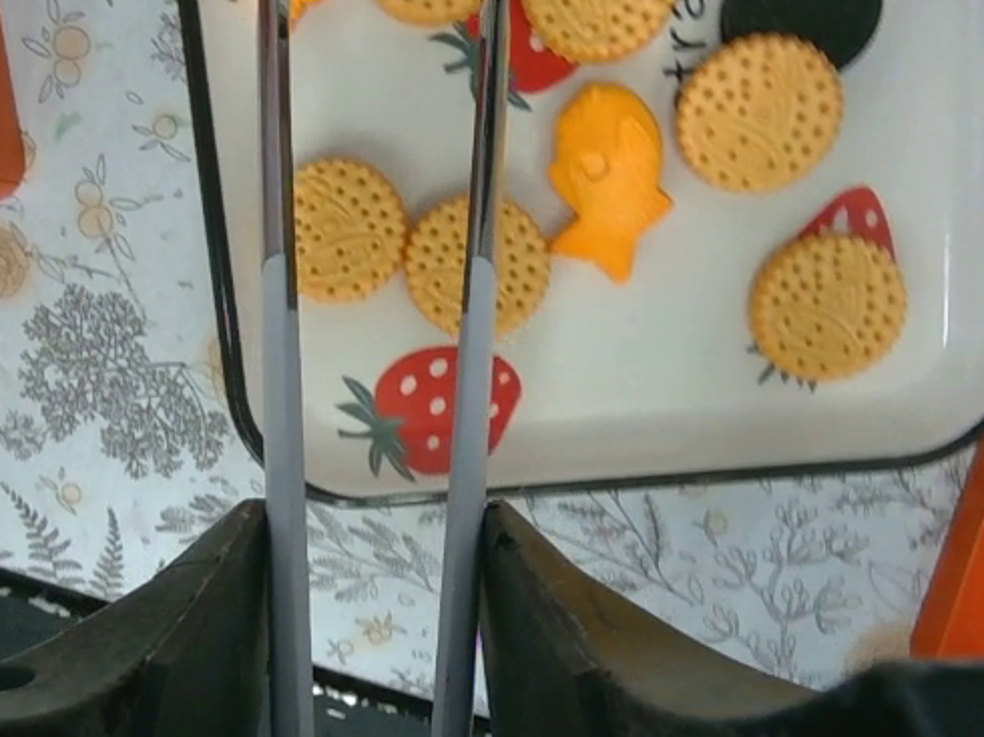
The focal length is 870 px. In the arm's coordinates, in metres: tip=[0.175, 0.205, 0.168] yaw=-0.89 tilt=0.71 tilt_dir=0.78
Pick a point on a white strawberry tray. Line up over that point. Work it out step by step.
White strawberry tray: pixel (645, 404)
Spot straight below the gripper: (419, 387)
Offset right in the image: about 0.079 m
Offset up in the image: about -0.005 m
Image right, in the arm's axes = (cos(yaw), sin(yaw)) = (cos(-0.89), sin(-0.89)) = (0.629, -0.777)
Image up, in the arm's axes = (-sin(yaw), cos(yaw)) = (0.777, 0.629)
Move = offset right * image right + offset up * image up = 0.079 * (0.629, -0.777) + (-0.005) * (0.777, 0.629) = (0.046, -0.065) m
Target = tip + move = (0.175, 0.205) + (0.046, -0.065) = (0.221, 0.140) m
Length of the move = sqrt(0.046^2 + (-0.065)^2) = 0.080 m
Lined up before the move (within 0.02 m)? 0.080 >= 0.02, so no
